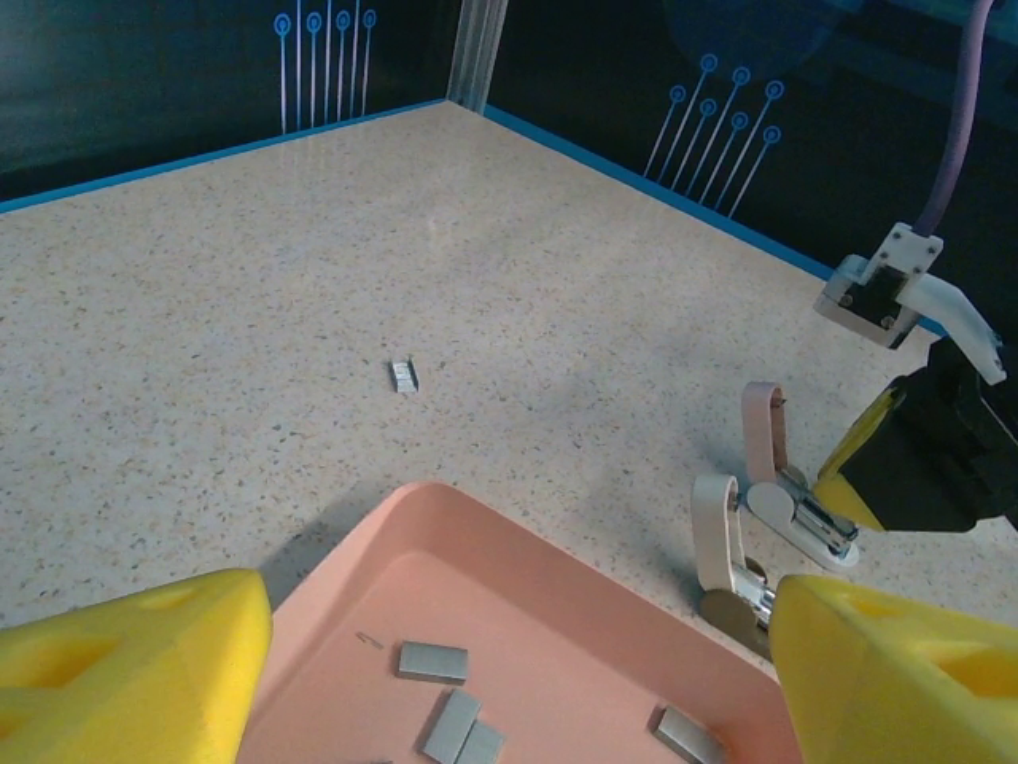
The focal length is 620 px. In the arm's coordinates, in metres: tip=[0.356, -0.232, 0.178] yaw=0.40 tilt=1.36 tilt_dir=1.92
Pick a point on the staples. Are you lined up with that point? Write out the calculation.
Staples: pixel (435, 661)
Spot straight below the gripper: below the picture
Offset right in the picture ~ 0.005 m
Offset up in the picture ~ 0.068 m
Picture right, in the arm's axes = (cos(yaw), sin(yaw)) = (cos(0.40), sin(0.40)) = (0.921, 0.389)
Picture up, in the arm's axes = (-sin(yaw), cos(yaw)) = (-0.389, 0.921)
Move = offset right * picture right + offset up * picture up = 0.005 * (0.921, 0.389) + 0.068 * (-0.389, 0.921) = (-0.022, 0.065) m
New position = tip + move = (0.356, -0.232) + (-0.022, 0.065) = (0.334, -0.167) m
Length of the move = sqrt((-0.022)**2 + 0.065**2) = 0.069 m
Lined up (within 0.02 m)? 0.069 >= 0.02, so no
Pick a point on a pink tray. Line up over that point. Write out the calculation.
Pink tray: pixel (479, 541)
Spot straight below the gripper: below the picture
Offset right in the picture ~ 0.016 m
Offset up in the picture ~ 0.113 m
Picture right, in the arm's axes = (cos(yaw), sin(yaw)) = (cos(0.40), sin(0.40)) = (0.921, 0.389)
Picture up, in the arm's axes = (-sin(yaw), cos(yaw)) = (-0.389, 0.921)
Move = offset right * picture right + offset up * picture up = 0.016 * (0.921, 0.389) + 0.113 * (-0.389, 0.921) = (-0.029, 0.110) m
New position = tip + move = (0.356, -0.232) + (-0.029, 0.110) = (0.327, -0.122) m
Length of the move = sqrt((-0.029)**2 + 0.110**2) = 0.114 m
Lined up before the move (within 0.02 m)? 0.114 >= 0.02, so no
